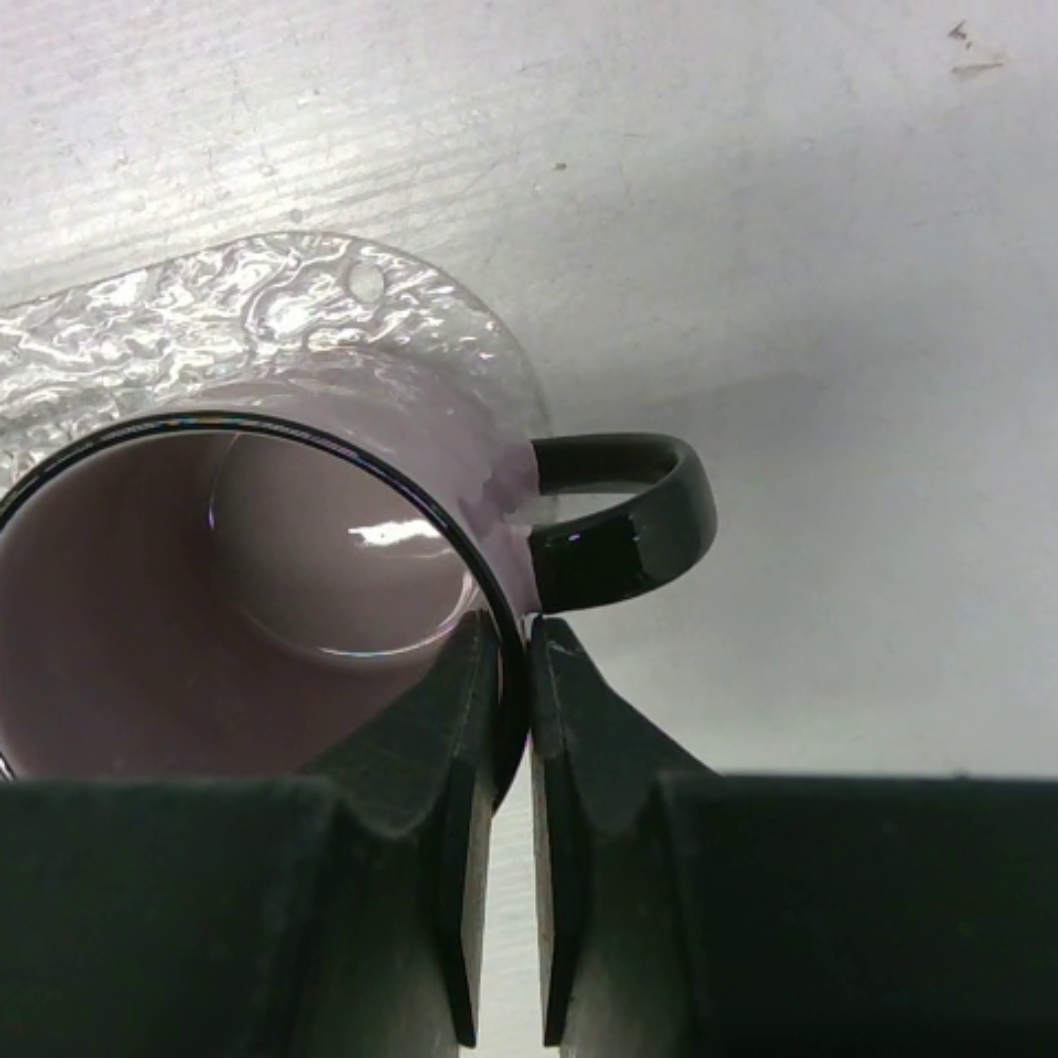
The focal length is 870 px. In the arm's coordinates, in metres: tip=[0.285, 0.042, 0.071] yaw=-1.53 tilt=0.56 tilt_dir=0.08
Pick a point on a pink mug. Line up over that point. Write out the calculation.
Pink mug: pixel (212, 585)
Spot straight below the gripper: (524, 516)
Gap right in the picture ≈ -0.070 m
Gap up in the picture ≈ -0.010 m
Picture right, in the arm's axes = (cos(yaw), sin(yaw)) = (cos(-1.53), sin(-1.53)) = (0.041, -0.999)
Picture up, in the arm's axes = (-sin(yaw), cos(yaw)) = (0.999, 0.041)
Move = gap right × picture right + gap up × picture up = -0.070 × (0.041, -0.999) + (-0.010) × (0.999, 0.041) = (-0.013, 0.070) m
Goal = tip + move = (0.285, 0.042) + (-0.013, 0.070) = (0.272, 0.112) m
Distance to move = √((-0.013)² + 0.070²) = 0.071 m
Lined up to begin with (within 0.02 m)? 0.071 ≥ 0.02, so no
